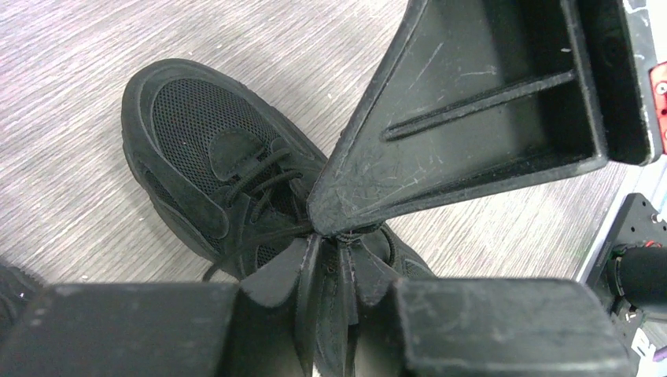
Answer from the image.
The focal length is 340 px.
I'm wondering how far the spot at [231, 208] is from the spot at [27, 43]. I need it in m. 0.178 m
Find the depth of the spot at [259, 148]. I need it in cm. 18.0 cm
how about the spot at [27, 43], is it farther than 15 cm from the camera yes
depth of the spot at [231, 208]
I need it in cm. 16.9 cm
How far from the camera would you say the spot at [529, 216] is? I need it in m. 0.332 m
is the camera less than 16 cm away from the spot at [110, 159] no
